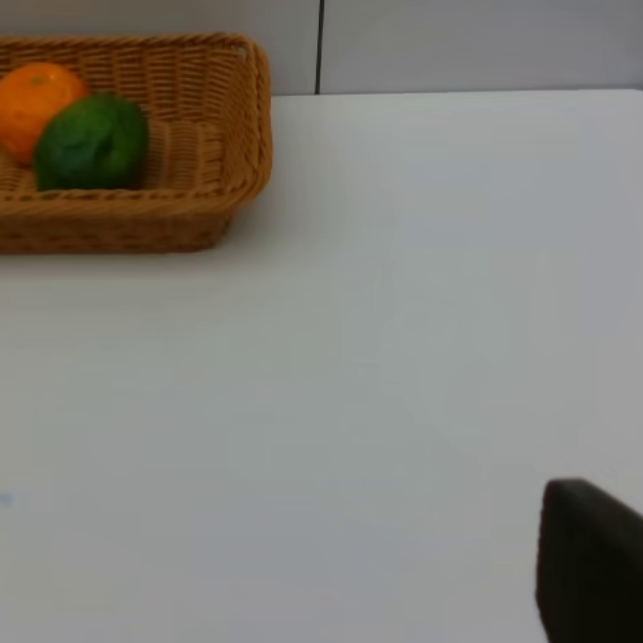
how far away is the tan basket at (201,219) from the camera in this shot
I need it in inches.
Approx. 20.2 inches.

How far does the TCP still need to travel forward to reach the level of the lime (inches)?
Approx. 16.9 inches.

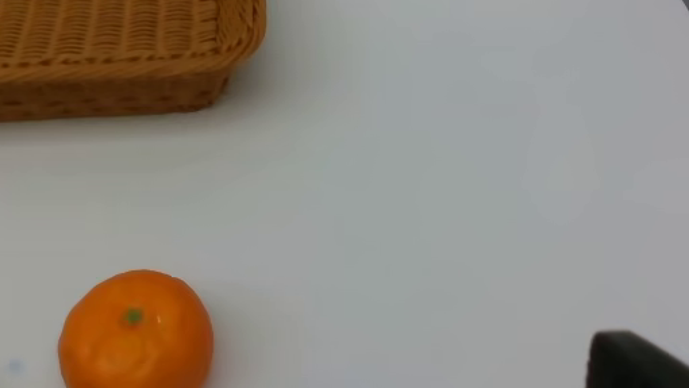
how far away is the orange from the camera in this shot
I need it in inches.
Approx. 14.6 inches.

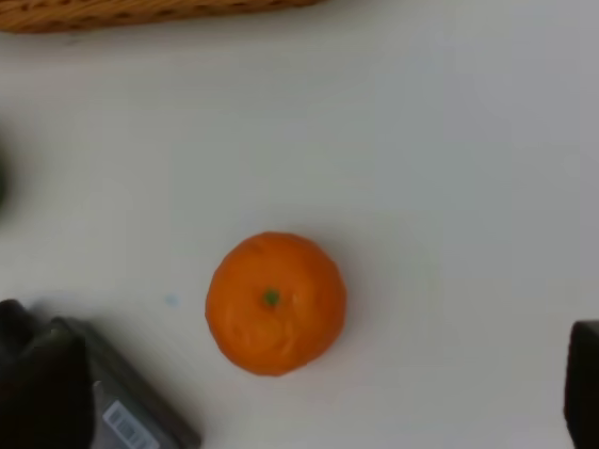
how far away is the orange at (276,303) from the camera in this shot
I need it in inches.
Approx. 12.7 inches.

